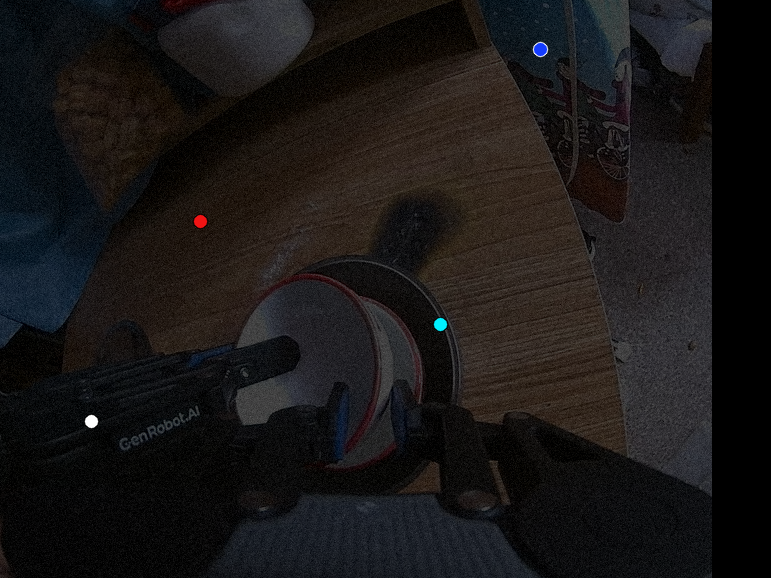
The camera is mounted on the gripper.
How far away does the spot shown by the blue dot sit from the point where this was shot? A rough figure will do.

13 inches.

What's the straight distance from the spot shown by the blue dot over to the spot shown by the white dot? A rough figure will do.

20 inches.

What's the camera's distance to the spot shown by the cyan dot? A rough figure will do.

6 inches.

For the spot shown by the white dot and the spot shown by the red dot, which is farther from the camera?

The spot shown by the red dot.

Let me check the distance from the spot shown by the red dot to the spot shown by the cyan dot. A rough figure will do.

12 inches.

